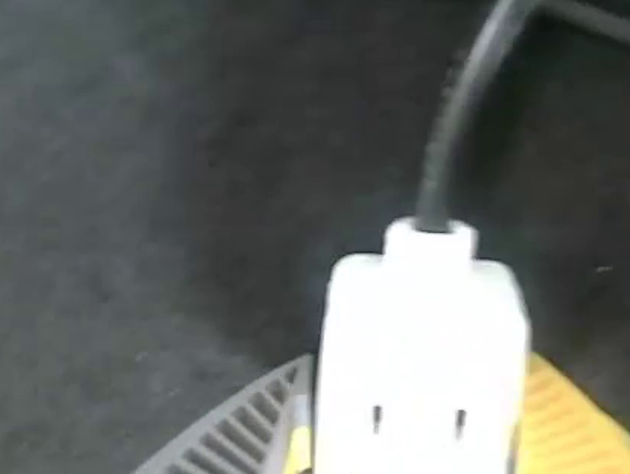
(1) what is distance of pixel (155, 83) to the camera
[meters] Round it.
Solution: 0.10 m
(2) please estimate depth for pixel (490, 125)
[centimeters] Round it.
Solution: 10 cm
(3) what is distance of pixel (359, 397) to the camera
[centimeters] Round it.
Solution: 10 cm
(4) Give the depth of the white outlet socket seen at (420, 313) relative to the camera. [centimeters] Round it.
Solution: 9 cm
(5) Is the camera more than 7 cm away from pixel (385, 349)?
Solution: Yep
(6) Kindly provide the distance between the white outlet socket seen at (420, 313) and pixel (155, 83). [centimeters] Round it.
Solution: 5 cm
